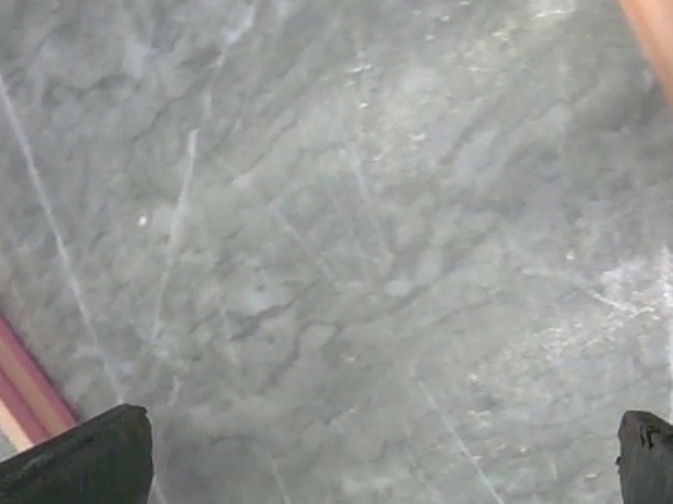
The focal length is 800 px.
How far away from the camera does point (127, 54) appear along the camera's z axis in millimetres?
262

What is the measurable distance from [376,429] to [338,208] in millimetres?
82

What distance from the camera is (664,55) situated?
16.8 centimetres

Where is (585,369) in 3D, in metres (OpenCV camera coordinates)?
(0.071, 0.033, 0.219)

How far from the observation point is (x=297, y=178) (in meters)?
0.246

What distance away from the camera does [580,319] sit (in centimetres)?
21.4

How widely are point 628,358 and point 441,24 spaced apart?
0.101 meters

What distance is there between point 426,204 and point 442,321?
0.123 ft

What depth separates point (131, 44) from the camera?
10.19 inches

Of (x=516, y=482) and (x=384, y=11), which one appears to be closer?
(x=384, y=11)

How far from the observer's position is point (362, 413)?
27.2 cm

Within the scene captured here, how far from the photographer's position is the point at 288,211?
253mm

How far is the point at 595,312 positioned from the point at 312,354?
102 mm

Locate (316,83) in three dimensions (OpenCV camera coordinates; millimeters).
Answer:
(-5, -47, 229)

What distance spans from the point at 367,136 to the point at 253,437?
138 mm

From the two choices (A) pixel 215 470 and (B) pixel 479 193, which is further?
(A) pixel 215 470

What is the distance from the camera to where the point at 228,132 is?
0.253 meters

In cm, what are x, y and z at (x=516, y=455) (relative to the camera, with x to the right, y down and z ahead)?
(5.7, 6.5, 24.4)

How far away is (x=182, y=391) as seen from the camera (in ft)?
1.048

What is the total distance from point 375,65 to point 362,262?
0.198 ft

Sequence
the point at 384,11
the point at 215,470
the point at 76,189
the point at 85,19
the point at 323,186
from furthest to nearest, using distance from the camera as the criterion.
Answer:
1. the point at 215,470
2. the point at 76,189
3. the point at 85,19
4. the point at 323,186
5. the point at 384,11

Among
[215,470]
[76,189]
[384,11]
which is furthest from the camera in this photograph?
[215,470]

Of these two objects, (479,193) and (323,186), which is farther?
(323,186)
